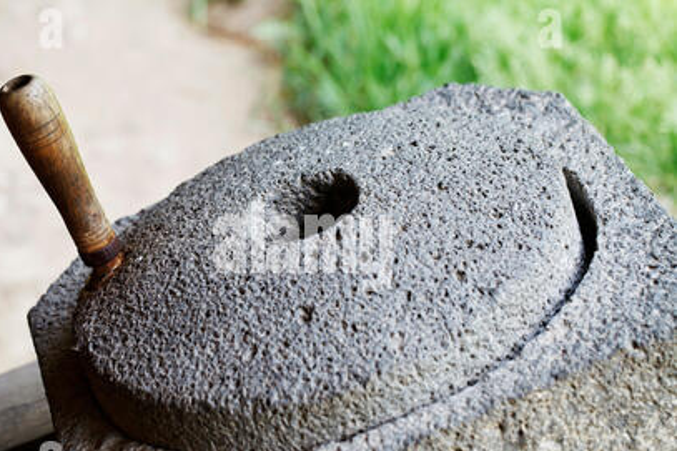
Judging by the image, how wide do you think the worn wooden handle tip at x=59, y=167 is in centimeters? Leave out the unit. -> 2.8
How much does the round stone disc at x=340, y=282 measure along its longest side in centimeters? Leave out the unit. -> 30.9
The wooden support beam at x=5, y=421 or the worn wooden handle tip at x=59, y=167: which one is farther away from the camera? -> wooden support beam
What does the worn wooden handle tip at x=59, y=167 measure lengthwise in centimeters? Leave out the unit. -> 12.7
From where this photo was taken, how far away is the round stone disc at x=340, y=282 in centimeters? Leave out the unit. -> 79.0
